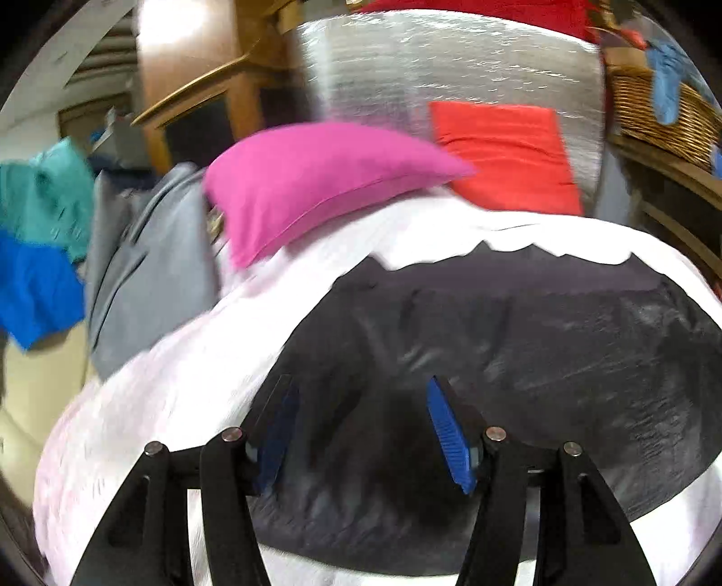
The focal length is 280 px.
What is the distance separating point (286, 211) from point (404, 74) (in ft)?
2.175

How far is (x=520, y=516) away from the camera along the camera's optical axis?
1.64 inches

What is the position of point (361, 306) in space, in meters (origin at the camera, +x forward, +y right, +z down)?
(0.245, 0.000, -0.003)

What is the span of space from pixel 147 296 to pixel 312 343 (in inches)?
12.22

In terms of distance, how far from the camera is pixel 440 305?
243 mm

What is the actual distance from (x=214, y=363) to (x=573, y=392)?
35.3 centimetres

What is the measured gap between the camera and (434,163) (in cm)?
36.1

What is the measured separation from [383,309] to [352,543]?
0.184 meters

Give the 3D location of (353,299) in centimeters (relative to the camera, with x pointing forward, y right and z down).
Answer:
(25.4, -0.7, -0.9)

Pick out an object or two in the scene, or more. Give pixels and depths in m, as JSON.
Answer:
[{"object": "bed", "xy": [158, 387], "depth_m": 0.258}, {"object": "black garment", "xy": [518, 342], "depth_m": 0.214}]

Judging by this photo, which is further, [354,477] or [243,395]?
[243,395]

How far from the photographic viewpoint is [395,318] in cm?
23.1

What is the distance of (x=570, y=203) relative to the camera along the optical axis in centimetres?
52.8

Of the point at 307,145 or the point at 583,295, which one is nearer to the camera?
the point at 583,295

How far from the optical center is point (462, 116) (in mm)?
585

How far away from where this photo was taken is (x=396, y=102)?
2.105 feet

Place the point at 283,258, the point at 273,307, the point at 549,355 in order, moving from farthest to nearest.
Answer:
the point at 283,258 > the point at 273,307 > the point at 549,355

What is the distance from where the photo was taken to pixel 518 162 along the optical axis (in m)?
0.542
